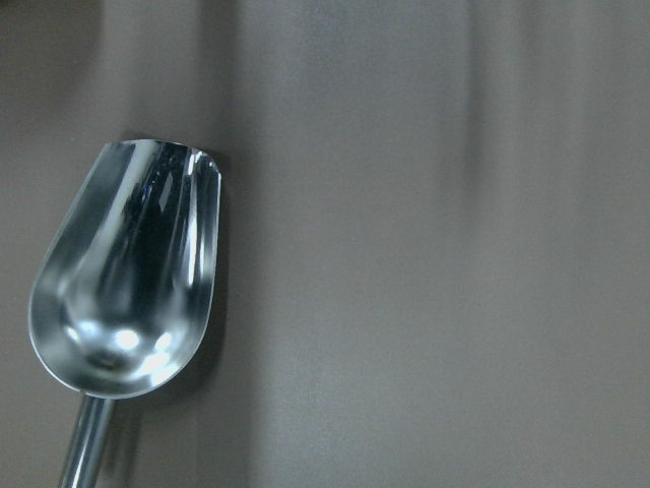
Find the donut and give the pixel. No donut in view, so I can't say.
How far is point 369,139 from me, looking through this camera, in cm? Around 29.1 cm.
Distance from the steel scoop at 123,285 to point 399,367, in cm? That's roughly 17.4 cm.
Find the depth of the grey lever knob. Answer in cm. I don't see the grey lever knob anywhere in the frame.
